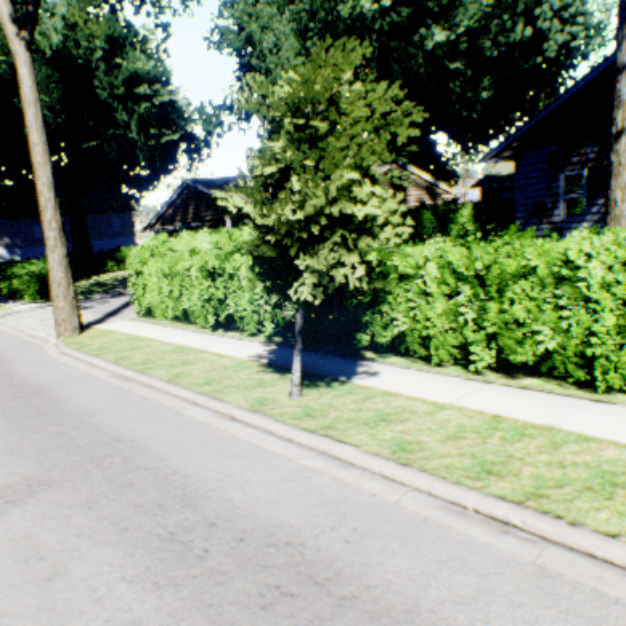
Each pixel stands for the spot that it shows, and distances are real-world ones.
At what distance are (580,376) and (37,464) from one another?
7.73 metres

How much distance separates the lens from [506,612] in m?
3.92

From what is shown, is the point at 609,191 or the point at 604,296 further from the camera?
the point at 609,191

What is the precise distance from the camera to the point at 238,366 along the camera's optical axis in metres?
10.5

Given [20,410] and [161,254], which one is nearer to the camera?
[20,410]

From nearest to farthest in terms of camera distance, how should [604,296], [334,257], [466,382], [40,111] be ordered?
[334,257]
[604,296]
[466,382]
[40,111]

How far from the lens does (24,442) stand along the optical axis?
24.3 ft

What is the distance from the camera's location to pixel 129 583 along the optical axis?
4251mm

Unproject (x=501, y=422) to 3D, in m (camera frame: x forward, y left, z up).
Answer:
(6.92, -2.32, -1.39)

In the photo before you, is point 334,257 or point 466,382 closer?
point 334,257

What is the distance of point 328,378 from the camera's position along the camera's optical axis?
30.4 feet

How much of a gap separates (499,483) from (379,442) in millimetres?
1509

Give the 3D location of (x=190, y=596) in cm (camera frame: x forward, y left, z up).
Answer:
(409, 101, -228)

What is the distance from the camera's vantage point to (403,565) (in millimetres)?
4427

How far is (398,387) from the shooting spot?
854 centimetres

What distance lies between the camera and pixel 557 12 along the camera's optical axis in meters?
33.2

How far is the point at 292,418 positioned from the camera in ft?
24.6

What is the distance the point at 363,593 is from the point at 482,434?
121 inches

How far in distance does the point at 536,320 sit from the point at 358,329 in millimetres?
3515

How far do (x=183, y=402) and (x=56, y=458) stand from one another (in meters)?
2.48

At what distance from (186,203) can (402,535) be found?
25927 mm

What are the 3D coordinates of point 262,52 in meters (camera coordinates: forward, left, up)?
(32.18, 3.38, 16.59)

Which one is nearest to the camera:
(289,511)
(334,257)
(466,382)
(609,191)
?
(289,511)
